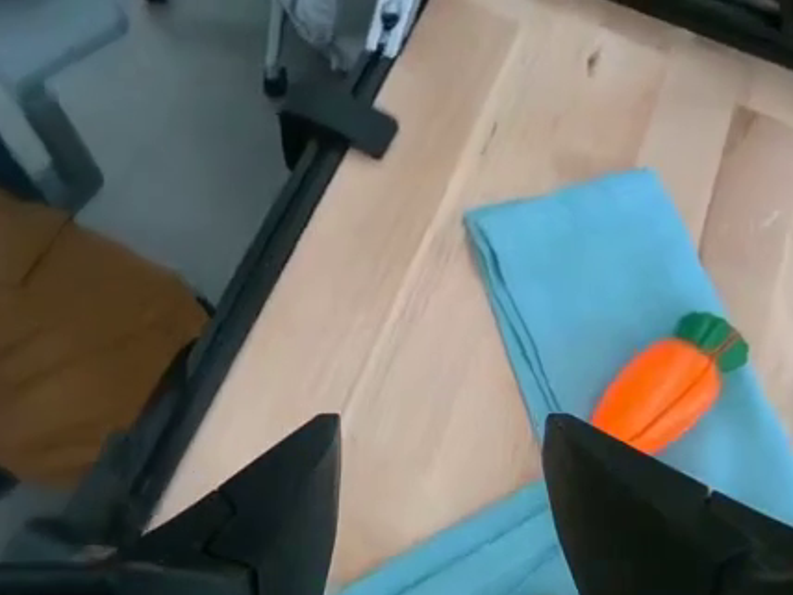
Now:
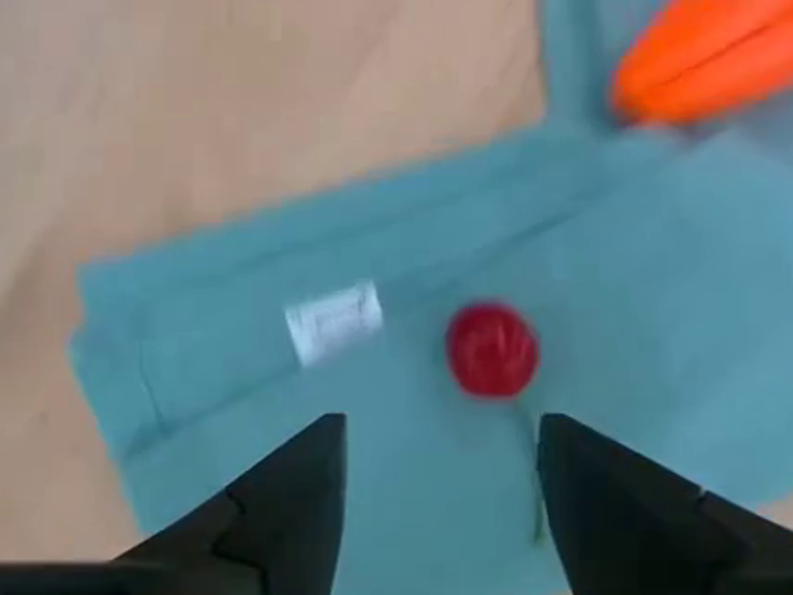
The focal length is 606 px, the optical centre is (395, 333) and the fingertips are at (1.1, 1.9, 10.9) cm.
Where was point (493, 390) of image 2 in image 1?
out of view
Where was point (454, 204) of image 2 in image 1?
[506, 534]
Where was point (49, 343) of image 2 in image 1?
out of view
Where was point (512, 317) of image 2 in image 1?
out of view
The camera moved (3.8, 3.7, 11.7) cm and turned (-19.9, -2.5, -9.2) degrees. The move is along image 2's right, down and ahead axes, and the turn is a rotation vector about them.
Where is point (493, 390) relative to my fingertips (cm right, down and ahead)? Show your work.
Same point in image 1: out of view, so can't triangulate
Estimated depth ≈ 15.4 cm
Right of the camera = (x - centre x) × depth / focal length = (493 - 395) × 15.4 / 606 = 2.5 cm
Down from the camera = (y - centre y) × depth / focal length = (390 - 333) × 15.4 / 606 = 1.4 cm
Offset = (right, down, depth) - fingertips = (2.5, 1.4, 15.4) - (1.1, 1.9, 10.9) = (1.4, -0.5, 4.5) cm
Between the fingers? no
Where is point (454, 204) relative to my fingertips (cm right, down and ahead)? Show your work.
Same point in image 1: (506, 534)
Lens distortion: small
Corrected for the turn = (506, 534) rotated by (19.9, 2.5, 9.2) degrees = (511, 334)
Parallax in y = 334 - 204 = 130 px
Pixels from centre = 334 - 333 = 1 px
Depth = (focal length × move down - pixels from centre × move ahead) / parallax = (606 × 3.7 - 1 × 11.7) / 130 = (2242.2 - 11.7) / 130 = 2230.5 / 130 = 17.2 cm
Right of the camera = (x - centre x) × depth / focal length = (454 - 395) × 17.2 / 606 = 1.7 cm
Down from the camera = (y - centre y) × depth / focal length = (204 - 333) × 17.2 / 606 = -3.7 cm
Offset = (right, down, depth) - fingertips = (1.7, -3.7, 17.2) - (1.1, 1.9, 10.9) = (0.6, -5.6, 6.3) cm
Between the fingers? no
